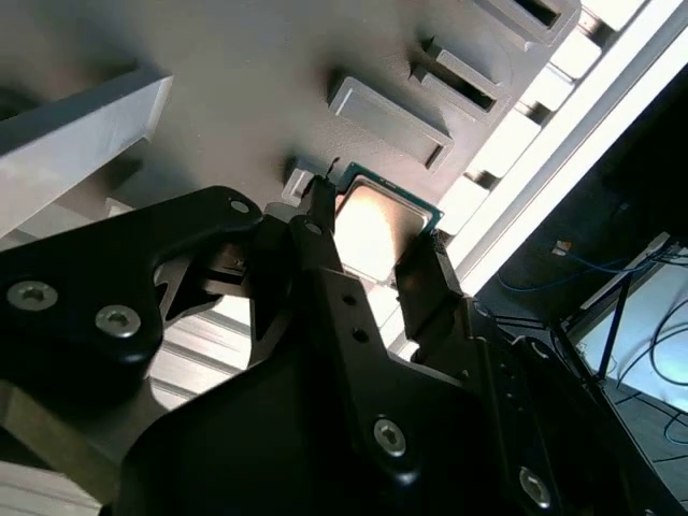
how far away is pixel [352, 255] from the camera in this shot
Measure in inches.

Its depth is about 5.9in.

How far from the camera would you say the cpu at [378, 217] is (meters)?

The camera is 0.144m from the cpu at [378, 217].

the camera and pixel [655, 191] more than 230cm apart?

No

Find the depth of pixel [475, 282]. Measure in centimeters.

25.7cm or so.

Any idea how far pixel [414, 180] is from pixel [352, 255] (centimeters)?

Looks like 8.2cm.

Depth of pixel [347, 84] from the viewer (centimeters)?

About 18.0cm from the camera.

